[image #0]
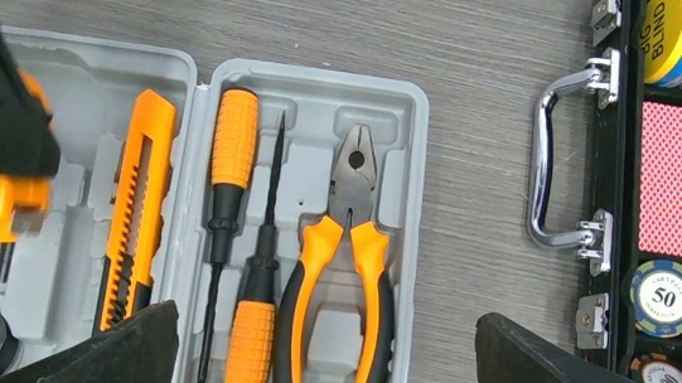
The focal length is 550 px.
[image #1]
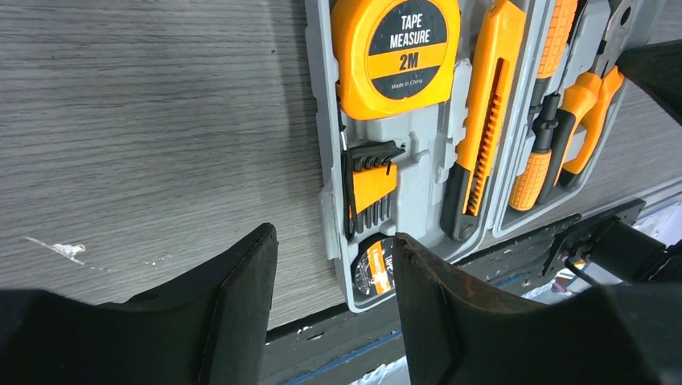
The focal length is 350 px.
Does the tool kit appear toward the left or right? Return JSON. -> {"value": "right"}
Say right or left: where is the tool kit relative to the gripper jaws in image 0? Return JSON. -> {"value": "left"}
